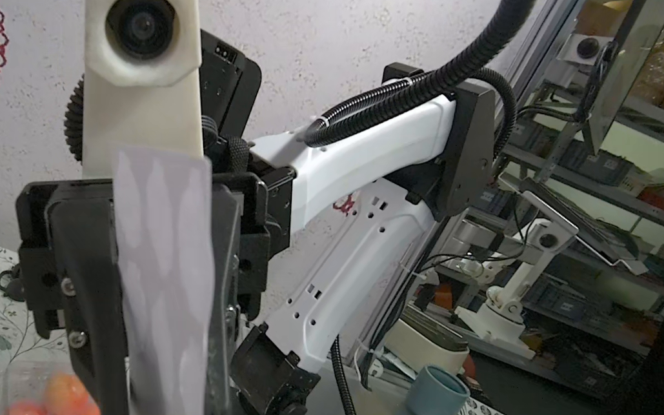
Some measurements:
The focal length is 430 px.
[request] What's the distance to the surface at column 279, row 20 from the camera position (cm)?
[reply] 67.1 centimeters
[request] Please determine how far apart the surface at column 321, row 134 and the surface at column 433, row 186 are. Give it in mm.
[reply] 154 millimeters
